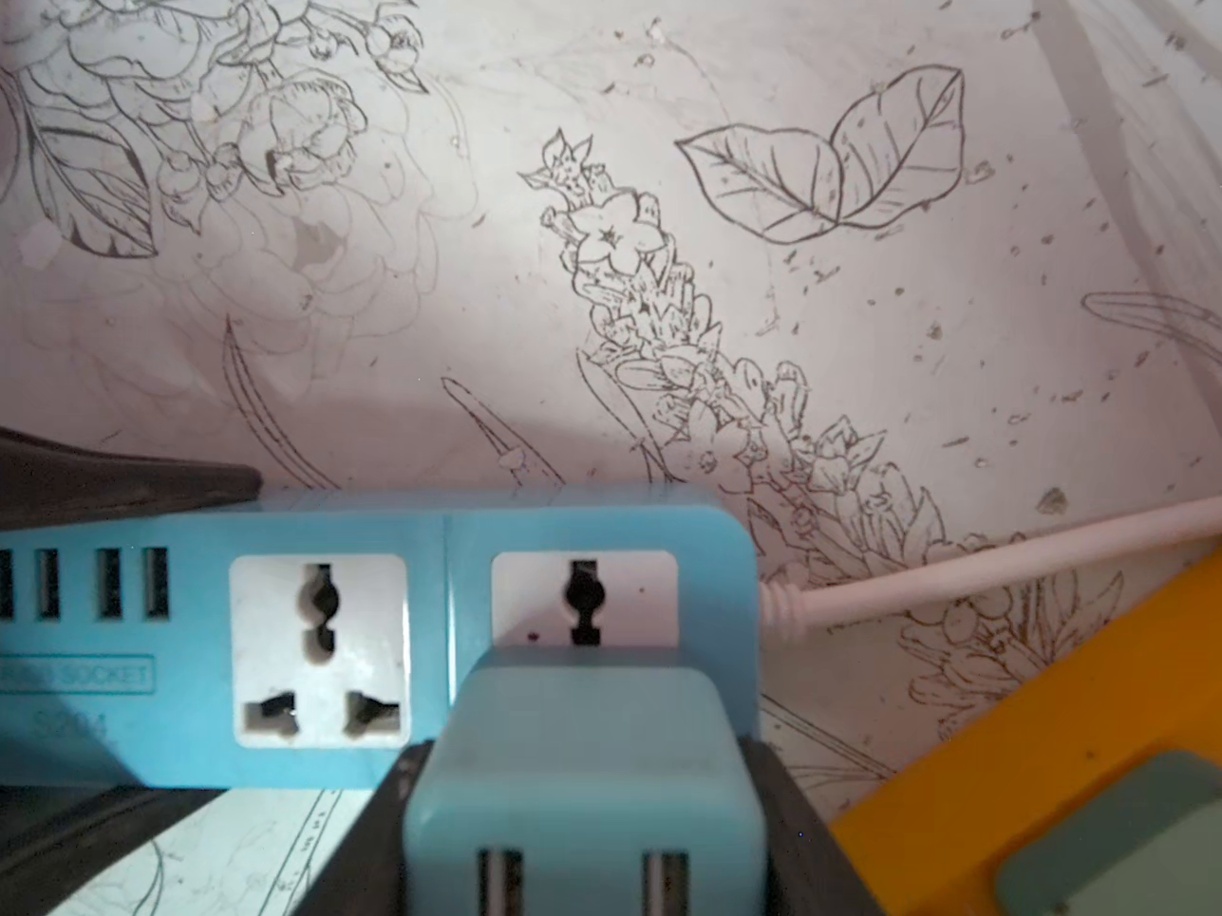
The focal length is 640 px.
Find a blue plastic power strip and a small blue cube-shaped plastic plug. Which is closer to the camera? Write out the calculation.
Blue plastic power strip: at (84, 697), depth ≈ 12.2 cm
Small blue cube-shaped plastic plug: at (584, 819), depth ≈ 6.7 cm
Compare the depths: 6.7 < 12.2
Closer to the camera: small blue cube-shaped plastic plug
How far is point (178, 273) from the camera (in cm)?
15.9
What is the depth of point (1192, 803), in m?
0.096
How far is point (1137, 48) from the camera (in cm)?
14.5
